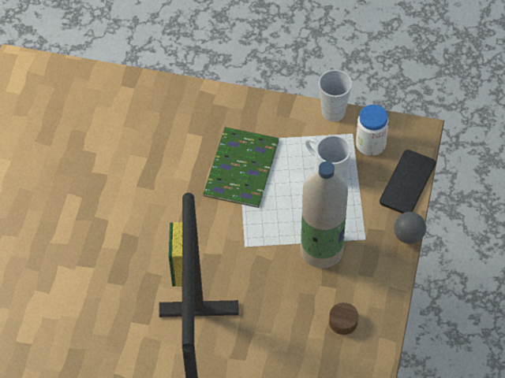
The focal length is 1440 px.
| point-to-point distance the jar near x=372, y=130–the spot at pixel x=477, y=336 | 1.1 m |
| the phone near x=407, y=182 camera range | 3.1 m |
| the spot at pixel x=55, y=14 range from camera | 4.5 m |
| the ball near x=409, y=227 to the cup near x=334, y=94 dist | 0.4 m |
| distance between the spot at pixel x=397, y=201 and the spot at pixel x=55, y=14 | 1.8 m |
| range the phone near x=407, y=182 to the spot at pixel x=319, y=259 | 0.3 m |
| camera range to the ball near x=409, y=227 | 2.9 m |
